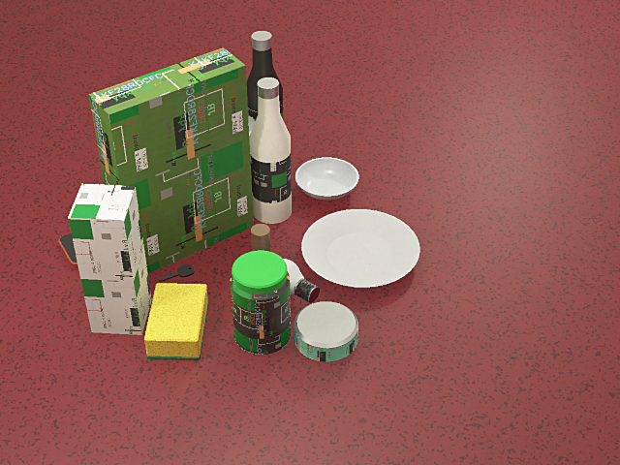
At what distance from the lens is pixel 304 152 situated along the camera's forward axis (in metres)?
1.662

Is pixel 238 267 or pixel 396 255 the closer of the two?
pixel 238 267

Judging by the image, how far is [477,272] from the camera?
1.439 m

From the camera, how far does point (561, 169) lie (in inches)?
64.07

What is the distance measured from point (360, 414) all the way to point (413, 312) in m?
0.194

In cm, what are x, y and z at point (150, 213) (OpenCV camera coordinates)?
(-21.9, -2.6, 137.6)

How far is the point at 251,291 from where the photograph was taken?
1242 mm

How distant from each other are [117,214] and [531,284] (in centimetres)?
59.2

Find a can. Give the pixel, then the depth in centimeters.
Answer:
(325, 331), 130.2 centimeters

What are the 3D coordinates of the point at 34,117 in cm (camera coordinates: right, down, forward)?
(-48.0, -20.0, 174.1)

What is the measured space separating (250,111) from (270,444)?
0.566m

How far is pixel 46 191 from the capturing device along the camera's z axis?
1584mm

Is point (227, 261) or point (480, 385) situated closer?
point (480, 385)

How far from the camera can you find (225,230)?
148.3 centimetres

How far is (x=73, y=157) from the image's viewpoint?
165.3 centimetres

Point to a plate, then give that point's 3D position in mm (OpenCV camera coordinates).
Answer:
(360, 248), at (75, 24, 1473)

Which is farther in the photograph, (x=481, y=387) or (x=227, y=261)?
(x=227, y=261)

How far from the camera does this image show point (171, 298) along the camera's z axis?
134.3 centimetres

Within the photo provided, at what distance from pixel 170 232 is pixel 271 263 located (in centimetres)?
21.5
